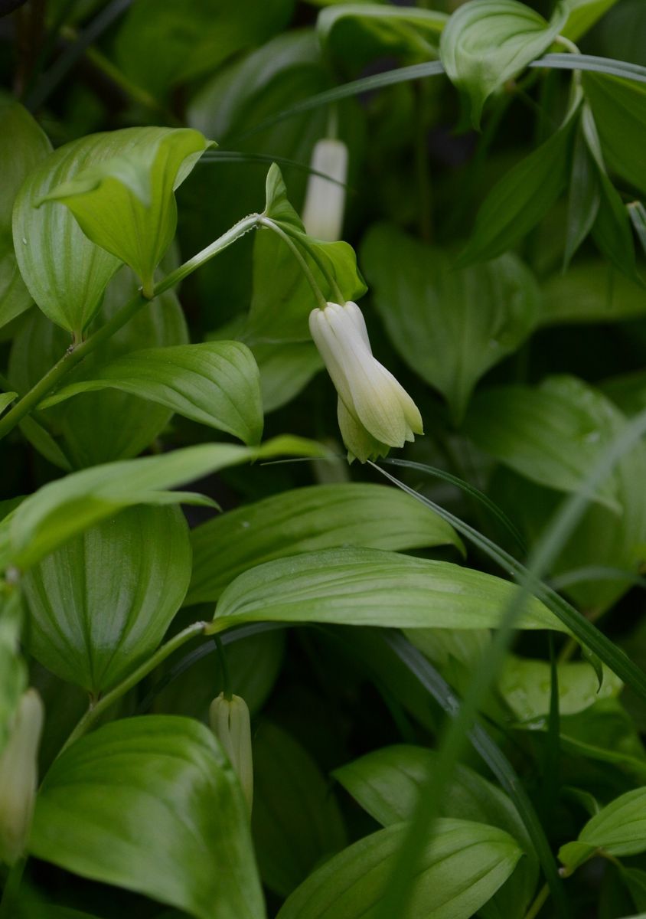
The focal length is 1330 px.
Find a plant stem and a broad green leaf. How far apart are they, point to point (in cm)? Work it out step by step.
Plant stem: pixel (132, 681), depth ≈ 22.8 cm
Broad green leaf: pixel (371, 594), depth ≈ 21.9 cm
Difference in the image plane ≈ 4.3 cm
Depth difference = 22.8 − 21.9 = 0.9 cm
Total distance = √(difference in the image plane² + depth difference²) = √(4.3² + 0.9²) = 4.4 cm
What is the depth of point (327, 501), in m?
0.283
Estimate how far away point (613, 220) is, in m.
0.304
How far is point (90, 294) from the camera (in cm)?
24.8
